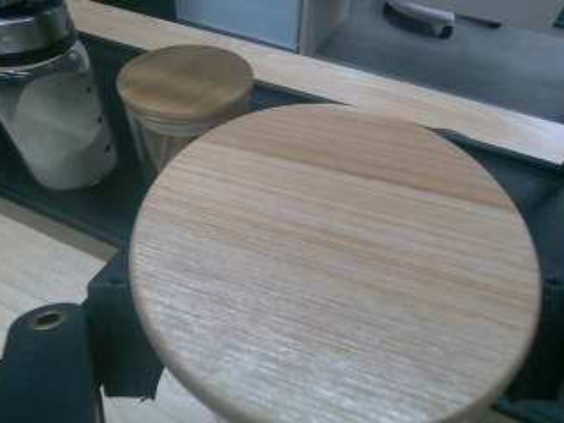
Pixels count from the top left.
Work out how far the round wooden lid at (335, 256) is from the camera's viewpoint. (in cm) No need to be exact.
The distance between the lens and the round wooden lid at (335, 256) is 7 centimeters.
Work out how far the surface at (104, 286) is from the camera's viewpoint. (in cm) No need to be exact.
The distance between the lens and the surface at (104, 286) is 7 centimeters.
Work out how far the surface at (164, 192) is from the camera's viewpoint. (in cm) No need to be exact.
The distance between the lens and the surface at (164, 192) is 8 centimeters.
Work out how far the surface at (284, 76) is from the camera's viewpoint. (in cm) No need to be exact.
The distance between the lens and the surface at (284, 76) is 37 centimeters.
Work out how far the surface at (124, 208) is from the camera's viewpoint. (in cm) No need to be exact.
The distance between the lens and the surface at (124, 208) is 23 centimeters.
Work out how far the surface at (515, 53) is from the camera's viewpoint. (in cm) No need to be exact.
The distance between the lens and the surface at (515, 53) is 194 centimeters.
